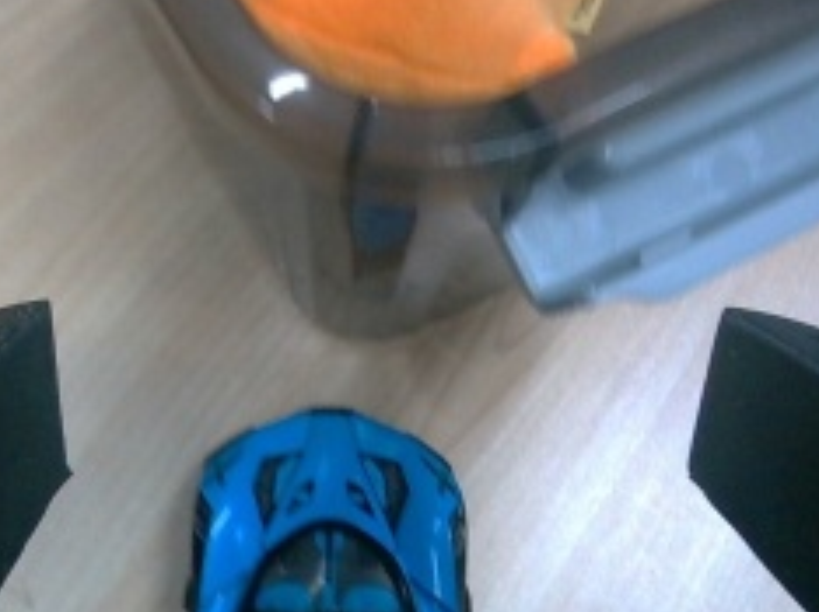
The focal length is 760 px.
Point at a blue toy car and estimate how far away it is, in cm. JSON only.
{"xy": [330, 606], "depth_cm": 17.3}
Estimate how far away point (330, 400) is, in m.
0.219
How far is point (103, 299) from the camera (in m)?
0.231
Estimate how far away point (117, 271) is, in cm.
23.4
